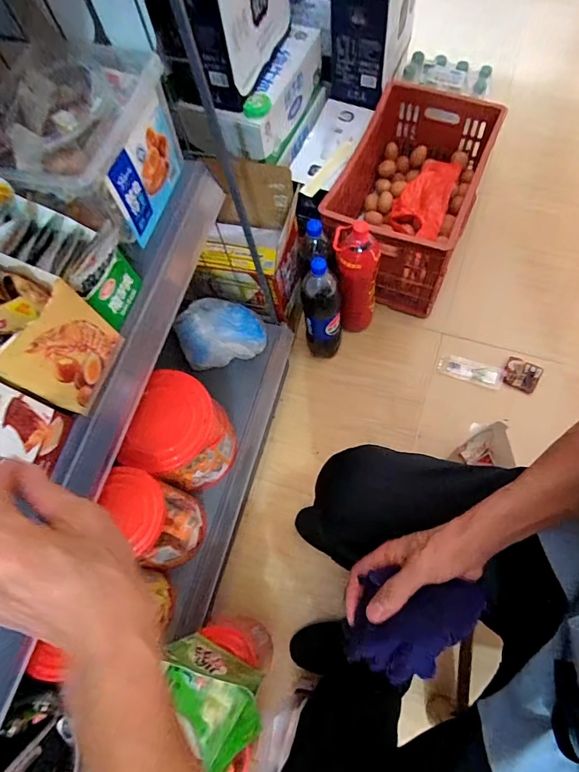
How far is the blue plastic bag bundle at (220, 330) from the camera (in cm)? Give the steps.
Endpoints: (175, 334), (267, 334)
Real size ≈ 18.8 cm
Size in the image = 267 − 175 = 92 px
Focal length ≈ 410 px
Distance = focal length × real size ÷ size in the image = 410 × 18.8 ÷ 92 = 83.8 cm
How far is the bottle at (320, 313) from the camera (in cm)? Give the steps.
Endpoints: (315, 257), (328, 358)
Real size ≈ 23.0 cm
Size in the image = √((328 − 315)² + (358 − 257)²) = 102 px
Distance = focal length × real size ÷ size in the image = 410 × 23.0 ÷ 102 = 92.5 cm
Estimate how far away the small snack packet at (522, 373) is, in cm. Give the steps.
Endpoints: (503, 367), (538, 383)
Real size ≈ 9.7 cm
Size in the image = √((538 − 503)² + (383 − 367)²) = 38 px
Distance = focal length × real size ÷ size in the image = 410 × 9.7 ÷ 38 = 104.7 cm
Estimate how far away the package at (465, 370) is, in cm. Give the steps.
Endpoints: (438, 363), (502, 380)
Real size ≈ 16.6 cm
Size in the image = √((502 − 438)² + (380 − 363)²) = 66 px
Distance = focal length × real size ÷ size in the image = 410 × 16.6 ÷ 66 = 103.1 cm
